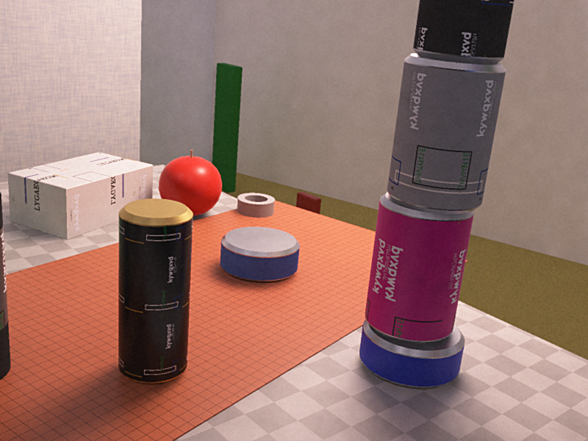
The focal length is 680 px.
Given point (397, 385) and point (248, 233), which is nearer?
point (397, 385)

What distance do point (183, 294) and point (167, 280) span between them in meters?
0.021

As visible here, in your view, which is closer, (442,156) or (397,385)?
(442,156)

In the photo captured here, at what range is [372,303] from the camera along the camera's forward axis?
1.821 feet

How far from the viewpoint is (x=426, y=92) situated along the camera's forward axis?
484 mm

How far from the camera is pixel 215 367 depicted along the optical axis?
549 millimetres

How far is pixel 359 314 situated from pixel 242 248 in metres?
0.138

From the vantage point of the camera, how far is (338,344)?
1.987 feet

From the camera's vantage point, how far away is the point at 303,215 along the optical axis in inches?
36.93

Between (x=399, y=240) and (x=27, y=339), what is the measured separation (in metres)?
0.316

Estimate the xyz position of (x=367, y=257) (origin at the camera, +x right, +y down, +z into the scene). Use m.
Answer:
(0.087, 0.044, 0.808)

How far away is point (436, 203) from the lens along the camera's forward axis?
1.649ft

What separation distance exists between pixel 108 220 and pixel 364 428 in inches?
18.57

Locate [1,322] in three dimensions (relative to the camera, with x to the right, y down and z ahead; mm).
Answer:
(-213, 74, 498)

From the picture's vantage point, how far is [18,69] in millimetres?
1036

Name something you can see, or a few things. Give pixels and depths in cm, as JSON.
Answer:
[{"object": "can", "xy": [416, 272], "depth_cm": 52.2}]

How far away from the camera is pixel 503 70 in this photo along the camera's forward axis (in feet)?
1.603
